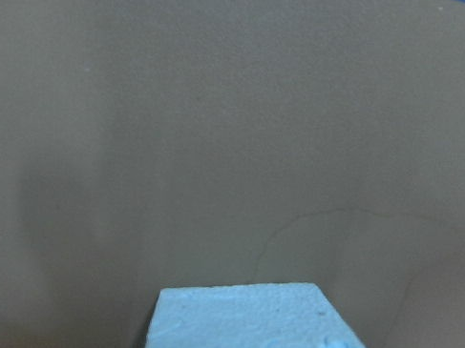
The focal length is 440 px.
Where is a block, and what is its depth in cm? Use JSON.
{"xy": [262, 323], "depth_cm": 13.7}
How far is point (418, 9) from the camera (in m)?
0.171
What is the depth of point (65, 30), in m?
0.164
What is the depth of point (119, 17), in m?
0.165
